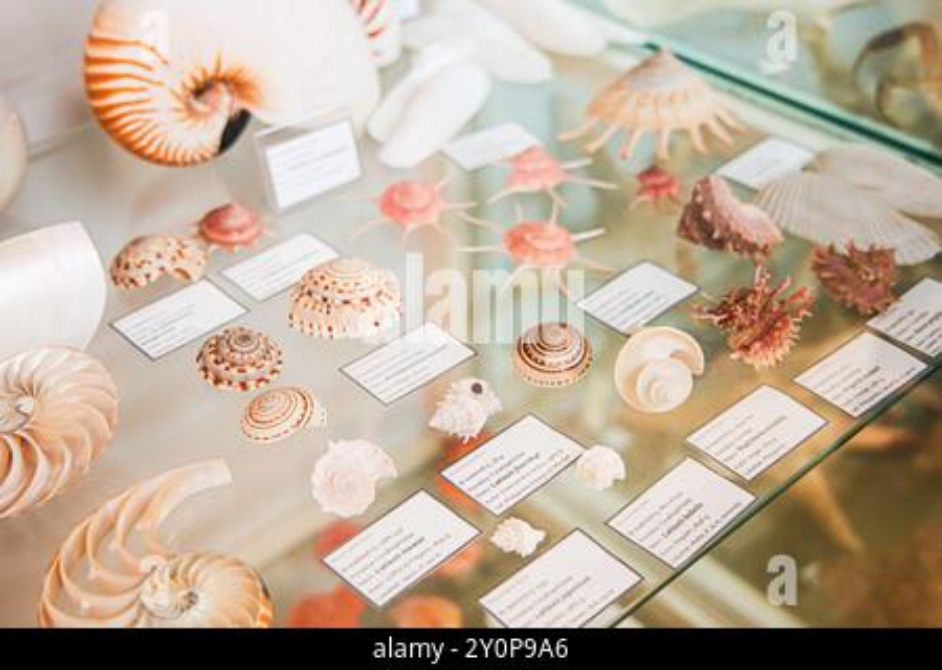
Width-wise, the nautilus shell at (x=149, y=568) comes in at 115 millimetres.
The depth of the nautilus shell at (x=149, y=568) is 1071 millimetres.
